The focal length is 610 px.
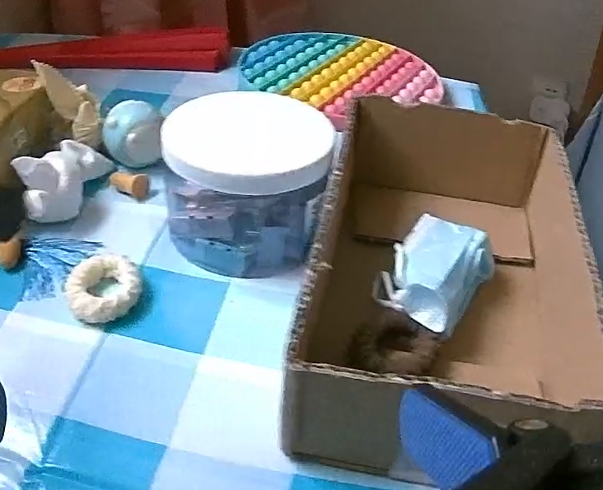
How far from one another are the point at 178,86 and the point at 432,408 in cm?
48.4

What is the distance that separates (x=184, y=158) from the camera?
31.9 centimetres

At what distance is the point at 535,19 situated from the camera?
3.888 feet

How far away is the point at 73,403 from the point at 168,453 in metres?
0.054

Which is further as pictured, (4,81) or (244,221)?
(4,81)

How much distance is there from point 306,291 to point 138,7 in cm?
56.6

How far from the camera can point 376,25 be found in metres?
1.254

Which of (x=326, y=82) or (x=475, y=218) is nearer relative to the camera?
(x=475, y=218)

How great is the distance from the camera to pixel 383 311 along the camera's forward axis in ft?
1.026

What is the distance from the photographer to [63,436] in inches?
10.04

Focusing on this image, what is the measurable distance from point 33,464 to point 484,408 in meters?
0.190

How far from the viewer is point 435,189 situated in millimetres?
421

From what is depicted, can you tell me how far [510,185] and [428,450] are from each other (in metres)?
0.322

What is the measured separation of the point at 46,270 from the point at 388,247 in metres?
0.207

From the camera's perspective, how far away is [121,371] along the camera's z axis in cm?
29.0

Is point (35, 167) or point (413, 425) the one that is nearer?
point (413, 425)

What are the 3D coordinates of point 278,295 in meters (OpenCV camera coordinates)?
(-0.013, 0.028, 0.345)

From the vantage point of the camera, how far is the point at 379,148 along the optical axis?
1.337ft

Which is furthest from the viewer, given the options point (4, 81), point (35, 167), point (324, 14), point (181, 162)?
point (324, 14)

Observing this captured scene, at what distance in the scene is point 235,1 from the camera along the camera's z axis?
2.873 feet

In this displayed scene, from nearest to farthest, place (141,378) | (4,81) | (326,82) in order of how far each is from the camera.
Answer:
(141,378) → (4,81) → (326,82)

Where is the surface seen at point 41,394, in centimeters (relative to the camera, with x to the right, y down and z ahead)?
(-12.4, 7.3, 27.1)

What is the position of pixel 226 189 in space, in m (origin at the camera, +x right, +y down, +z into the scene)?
(-0.038, -0.029, 0.317)
